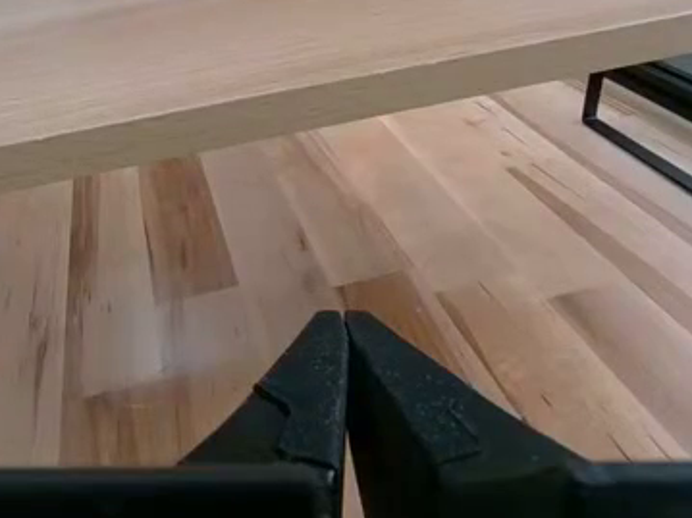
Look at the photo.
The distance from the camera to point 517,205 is 0.37 metres.
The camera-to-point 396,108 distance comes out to 0.16 metres.
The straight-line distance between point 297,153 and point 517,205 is 0.15 metres.
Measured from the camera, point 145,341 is 0.29 metres away.
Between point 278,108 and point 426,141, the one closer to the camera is point 278,108.
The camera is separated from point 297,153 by 0.43 metres.
